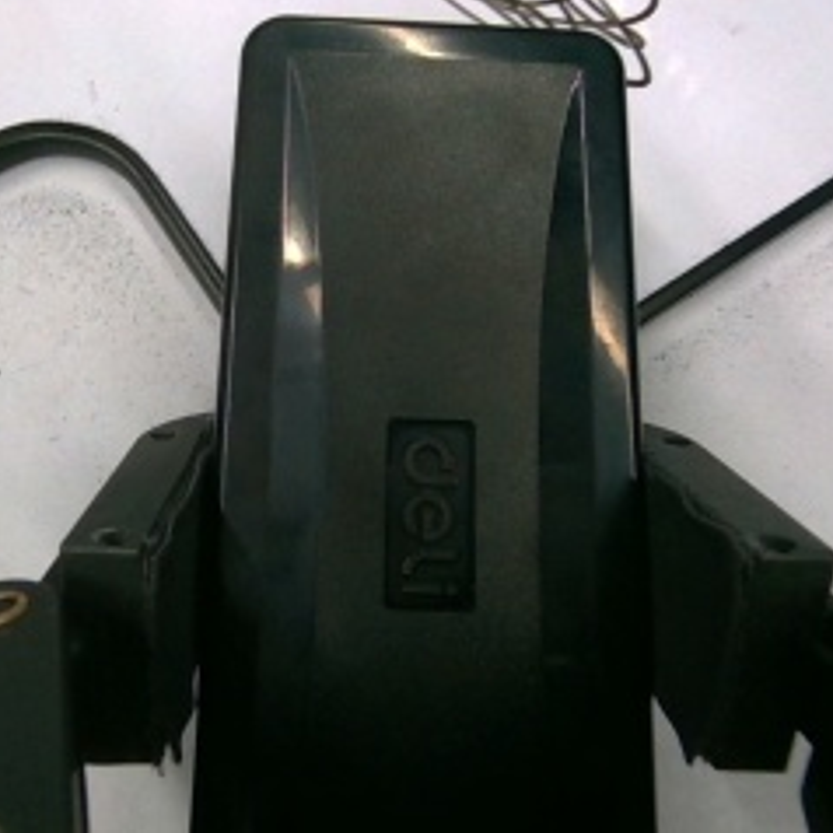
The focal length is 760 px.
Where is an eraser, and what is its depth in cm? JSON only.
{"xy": [425, 428], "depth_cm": 7.4}
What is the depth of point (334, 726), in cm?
6.9
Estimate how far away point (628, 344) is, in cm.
7.7
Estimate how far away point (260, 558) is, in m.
0.072
